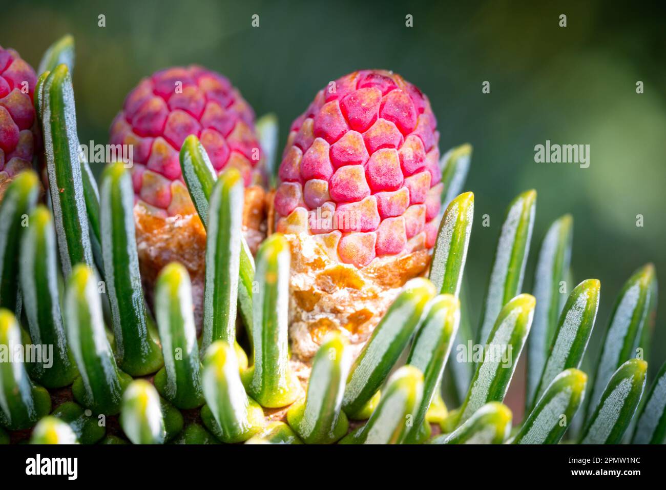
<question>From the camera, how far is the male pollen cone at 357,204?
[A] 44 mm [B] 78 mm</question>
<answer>A</answer>
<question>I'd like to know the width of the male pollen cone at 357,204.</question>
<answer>8 mm</answer>
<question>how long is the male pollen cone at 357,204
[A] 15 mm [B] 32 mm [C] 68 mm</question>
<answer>A</answer>
